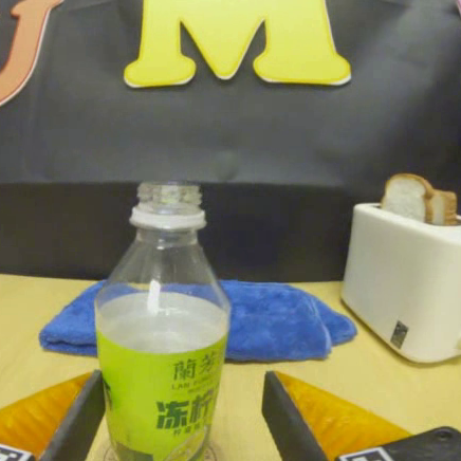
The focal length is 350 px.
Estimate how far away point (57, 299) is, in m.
0.472
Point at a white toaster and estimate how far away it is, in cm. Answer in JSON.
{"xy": [424, 276], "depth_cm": 30.8}
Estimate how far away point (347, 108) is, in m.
0.496
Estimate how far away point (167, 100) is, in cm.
53.8
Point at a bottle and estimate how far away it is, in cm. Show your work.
Position in the image: (161, 305)
Endpoints: (97, 335), (228, 329)
Apparent size = √((228 - 97)² + (335 - 329)²) = 131 px
Actual size ≈ 5.3 cm
Distance from the camera = focal length · actual size / apparent size = 350 · 5.3 / 131 = 14.2 cm
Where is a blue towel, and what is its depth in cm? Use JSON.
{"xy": [288, 326], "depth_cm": 36.4}
